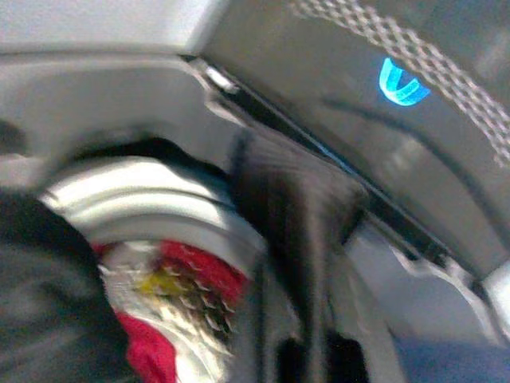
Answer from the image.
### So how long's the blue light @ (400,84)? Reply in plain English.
My estimate is 5 cm.

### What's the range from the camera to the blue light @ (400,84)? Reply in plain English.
About 33 cm.

